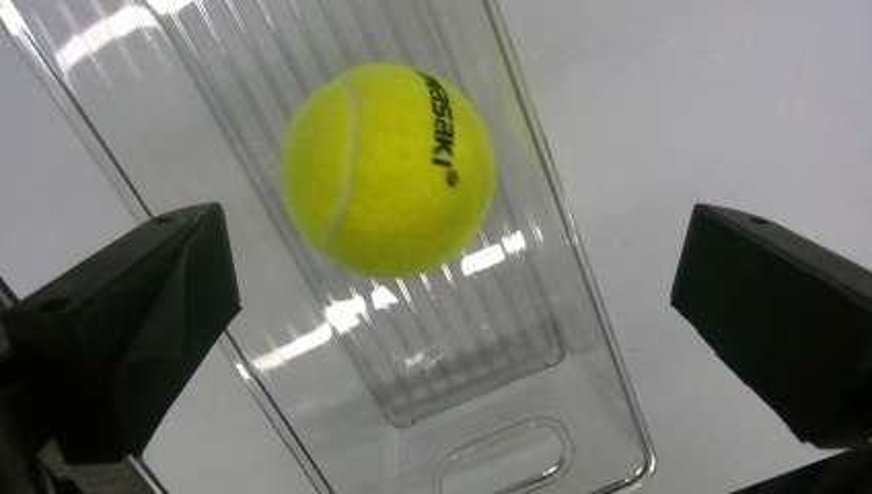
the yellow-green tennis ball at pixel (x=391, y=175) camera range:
114 mm
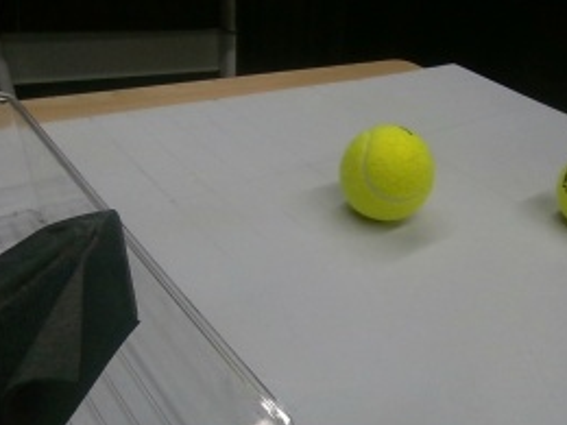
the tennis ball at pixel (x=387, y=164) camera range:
305 mm
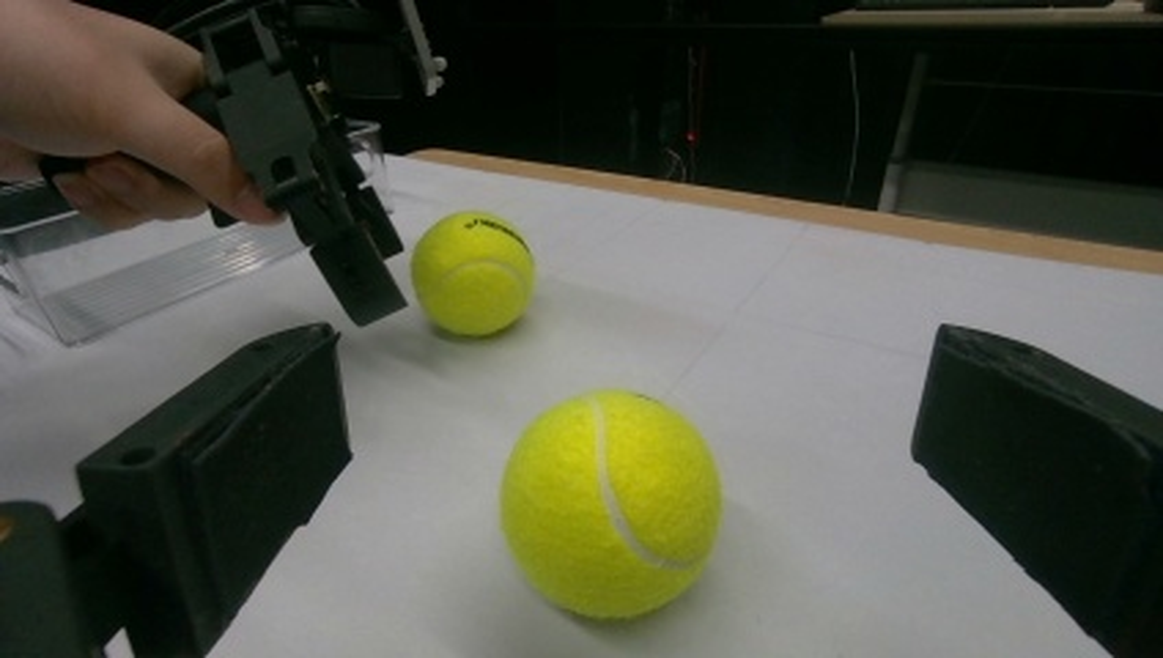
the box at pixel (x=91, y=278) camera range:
340 mm
